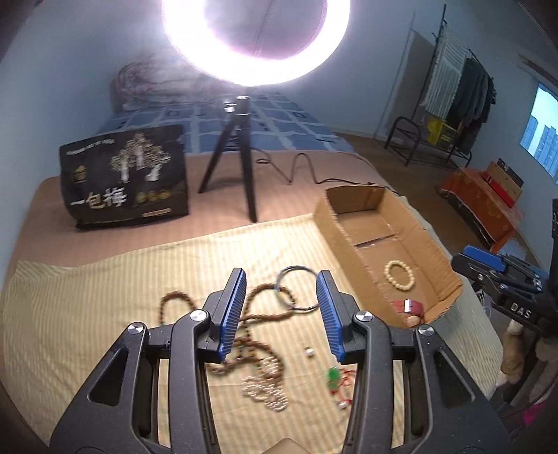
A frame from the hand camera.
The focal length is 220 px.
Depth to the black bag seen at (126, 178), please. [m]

0.264

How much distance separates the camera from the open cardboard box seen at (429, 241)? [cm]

31.7

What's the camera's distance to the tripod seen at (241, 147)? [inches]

12.3

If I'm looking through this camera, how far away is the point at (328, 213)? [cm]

31.5

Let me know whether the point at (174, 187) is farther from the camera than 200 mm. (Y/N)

Y

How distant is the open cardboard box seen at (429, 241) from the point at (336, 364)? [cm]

26.4

